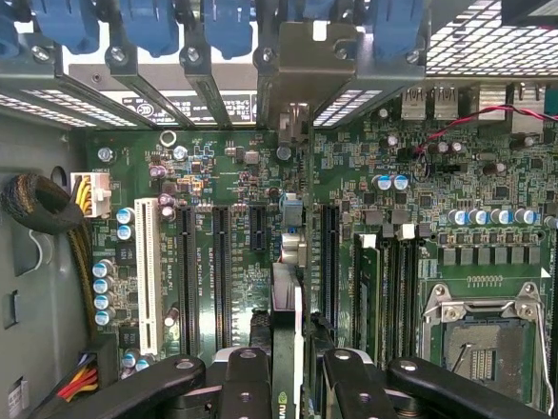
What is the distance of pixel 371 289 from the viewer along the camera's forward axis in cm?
21.1

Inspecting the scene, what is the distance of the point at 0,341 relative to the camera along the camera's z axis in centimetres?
14.6

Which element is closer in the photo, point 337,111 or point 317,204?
point 337,111

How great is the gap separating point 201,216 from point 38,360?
0.342 ft

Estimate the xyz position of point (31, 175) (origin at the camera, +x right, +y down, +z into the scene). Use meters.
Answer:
(-0.104, -0.014, 0.154)

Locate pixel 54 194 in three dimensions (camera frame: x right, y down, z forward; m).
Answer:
(-0.102, -0.007, 0.167)

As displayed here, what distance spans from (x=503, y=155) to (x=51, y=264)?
0.838 ft

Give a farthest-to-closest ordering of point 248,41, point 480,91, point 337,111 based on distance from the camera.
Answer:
point 480,91 > point 337,111 > point 248,41

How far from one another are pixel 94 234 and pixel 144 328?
5.9 centimetres

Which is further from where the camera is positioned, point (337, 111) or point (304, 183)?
point (304, 183)

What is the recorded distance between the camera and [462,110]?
205 mm

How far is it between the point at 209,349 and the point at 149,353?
0.034 metres

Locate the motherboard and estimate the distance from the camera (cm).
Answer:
(424, 214), 22.1 cm

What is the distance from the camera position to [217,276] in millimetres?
216

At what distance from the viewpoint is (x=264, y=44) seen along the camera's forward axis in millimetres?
101

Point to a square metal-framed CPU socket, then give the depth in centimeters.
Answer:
[481, 343], 22.8 centimeters

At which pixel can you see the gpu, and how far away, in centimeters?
(287,329), 12.6 centimeters

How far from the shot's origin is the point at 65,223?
15.9 cm

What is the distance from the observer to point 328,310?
0.220 metres

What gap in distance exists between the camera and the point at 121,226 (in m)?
0.206
